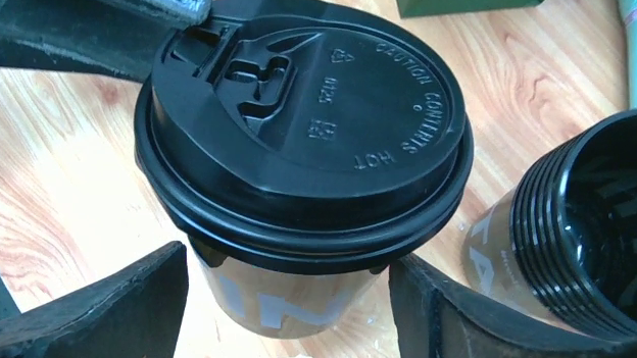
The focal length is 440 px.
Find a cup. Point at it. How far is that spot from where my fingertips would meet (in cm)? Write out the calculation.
Where the fingertips would meet: pixel (287, 253), depth ≈ 14.9 cm
Cup: pixel (304, 146), depth ≈ 9.8 cm
Forward = object depth - fingertip depth = 9.8 - 14.9 = -5.1 cm
Right of the fingertips ≈ 0.6 cm
Down from the fingertips ≈ -3.0 cm
Straight-line distance = √(forward² + right² + down²) = √((-5.1)² + 0.6² + (-3.0)²) = 5.9 cm
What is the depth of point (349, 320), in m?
0.267
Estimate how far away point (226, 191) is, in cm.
9.5
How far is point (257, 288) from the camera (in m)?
0.123
